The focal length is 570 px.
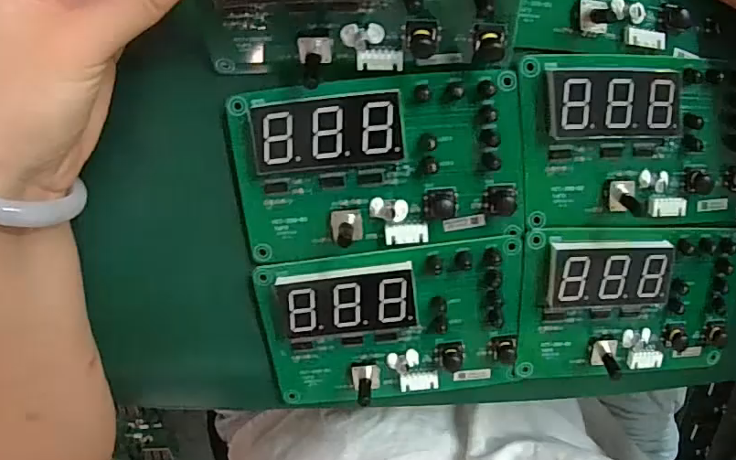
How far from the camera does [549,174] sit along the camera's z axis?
0.769 feet

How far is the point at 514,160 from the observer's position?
0.233m

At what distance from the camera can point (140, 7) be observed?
169mm

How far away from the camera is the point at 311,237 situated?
0.247 meters

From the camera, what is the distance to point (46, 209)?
0.608ft

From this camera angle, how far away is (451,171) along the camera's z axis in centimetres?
23.6

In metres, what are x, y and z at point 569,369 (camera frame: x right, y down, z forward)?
(0.102, 0.065, 0.262)

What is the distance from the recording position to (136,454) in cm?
100.3

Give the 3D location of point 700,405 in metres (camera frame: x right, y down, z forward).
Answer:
(0.563, 0.262, 0.786)

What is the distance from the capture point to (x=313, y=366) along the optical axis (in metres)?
0.265

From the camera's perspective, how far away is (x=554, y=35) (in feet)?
0.717
